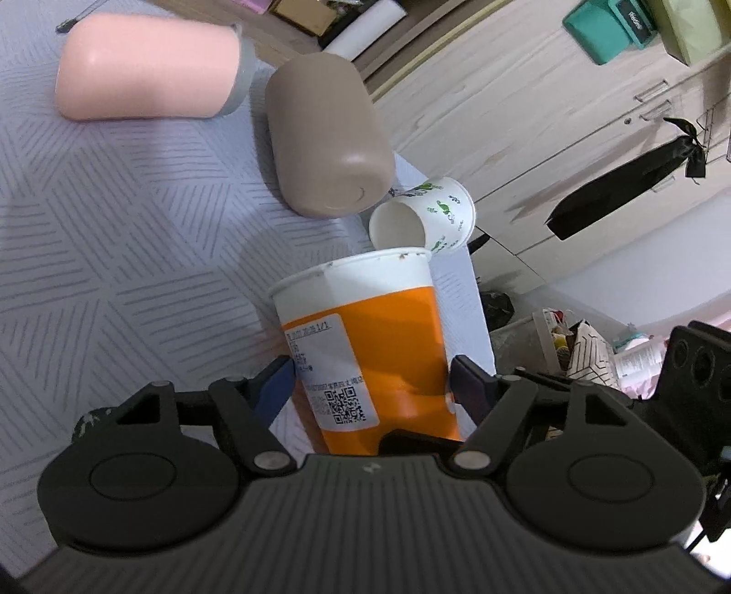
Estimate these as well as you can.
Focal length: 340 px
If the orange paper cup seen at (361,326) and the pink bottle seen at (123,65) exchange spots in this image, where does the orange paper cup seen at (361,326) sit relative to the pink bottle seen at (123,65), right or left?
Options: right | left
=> left
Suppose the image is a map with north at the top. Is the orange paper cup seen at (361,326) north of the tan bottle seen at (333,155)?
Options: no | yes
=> no
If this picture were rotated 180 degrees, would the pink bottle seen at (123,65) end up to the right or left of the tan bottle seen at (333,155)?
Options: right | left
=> right
